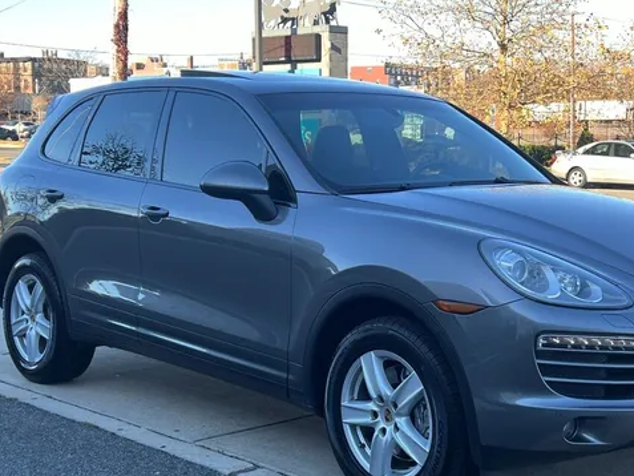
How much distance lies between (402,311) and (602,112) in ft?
139

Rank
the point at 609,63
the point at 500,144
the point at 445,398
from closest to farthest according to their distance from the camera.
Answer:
1. the point at 445,398
2. the point at 500,144
3. the point at 609,63

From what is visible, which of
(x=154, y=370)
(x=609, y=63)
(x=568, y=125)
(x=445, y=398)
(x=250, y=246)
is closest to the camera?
(x=445, y=398)

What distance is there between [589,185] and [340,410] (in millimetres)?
28361

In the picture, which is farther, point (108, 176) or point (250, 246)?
point (108, 176)

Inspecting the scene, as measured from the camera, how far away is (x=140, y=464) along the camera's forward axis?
471 cm

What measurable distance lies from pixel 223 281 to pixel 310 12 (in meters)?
63.5

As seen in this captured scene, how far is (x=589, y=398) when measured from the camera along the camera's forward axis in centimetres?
348

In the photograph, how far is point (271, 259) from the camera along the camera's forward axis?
176 inches

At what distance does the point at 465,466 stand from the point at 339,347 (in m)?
0.73

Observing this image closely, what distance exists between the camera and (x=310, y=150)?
4.66 m

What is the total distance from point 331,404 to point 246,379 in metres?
0.62

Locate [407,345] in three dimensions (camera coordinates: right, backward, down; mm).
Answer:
(347, -3832, 411)

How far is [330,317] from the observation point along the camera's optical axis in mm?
4196

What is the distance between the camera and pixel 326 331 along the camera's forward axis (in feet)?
14.0

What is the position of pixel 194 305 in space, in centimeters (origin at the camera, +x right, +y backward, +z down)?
(-59, -492, 33)

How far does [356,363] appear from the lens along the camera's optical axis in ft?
13.4

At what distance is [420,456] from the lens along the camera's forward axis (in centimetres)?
385

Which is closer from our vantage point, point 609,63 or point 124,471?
point 124,471

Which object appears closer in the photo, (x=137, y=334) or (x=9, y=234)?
(x=137, y=334)

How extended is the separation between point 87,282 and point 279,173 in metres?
1.68

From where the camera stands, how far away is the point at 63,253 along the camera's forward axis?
5868 mm

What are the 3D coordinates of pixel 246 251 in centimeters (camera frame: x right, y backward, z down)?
(-32, -460, 6)
